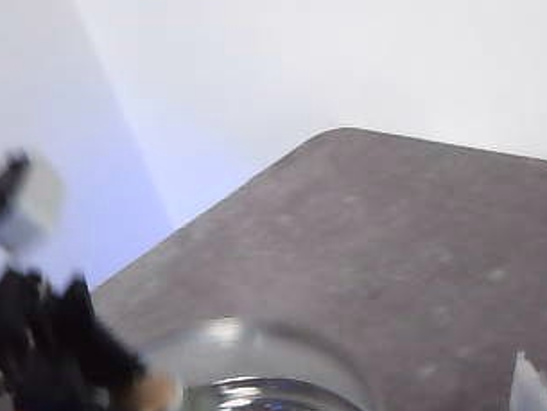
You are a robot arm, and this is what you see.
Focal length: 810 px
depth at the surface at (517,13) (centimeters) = 84.6
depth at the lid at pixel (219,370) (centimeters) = 53.3
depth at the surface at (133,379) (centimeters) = 47.2
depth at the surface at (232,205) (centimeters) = 104.8
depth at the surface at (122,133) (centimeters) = 164.7
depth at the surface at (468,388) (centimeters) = 65.7
